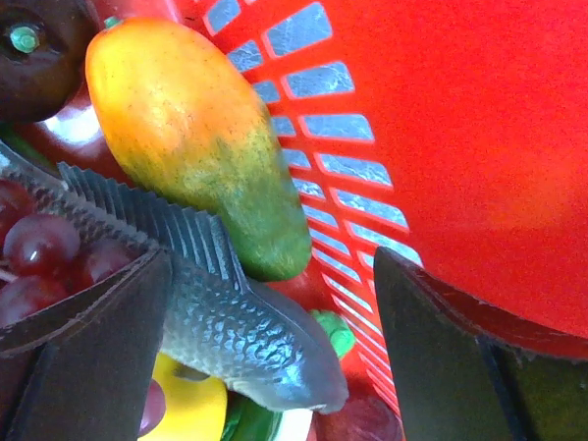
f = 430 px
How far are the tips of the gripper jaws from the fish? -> About 2.9 centimeters
